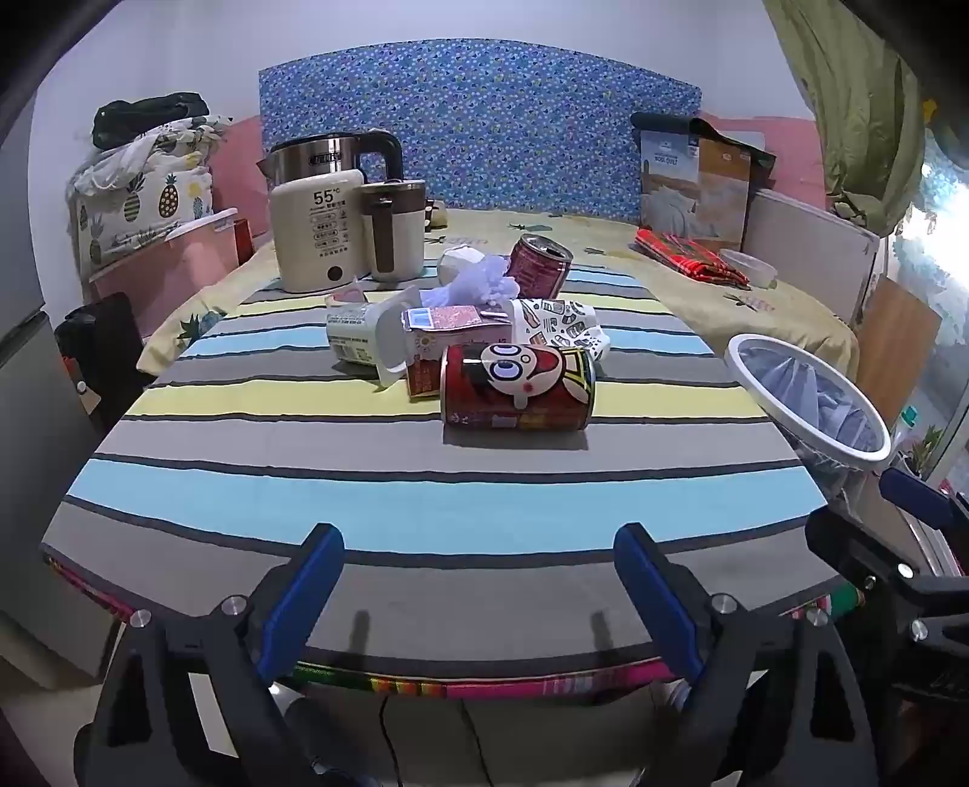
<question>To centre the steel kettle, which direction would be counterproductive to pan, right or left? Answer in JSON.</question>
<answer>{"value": "right"}</answer>
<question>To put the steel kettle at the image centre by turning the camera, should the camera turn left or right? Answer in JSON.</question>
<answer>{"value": "left"}</answer>
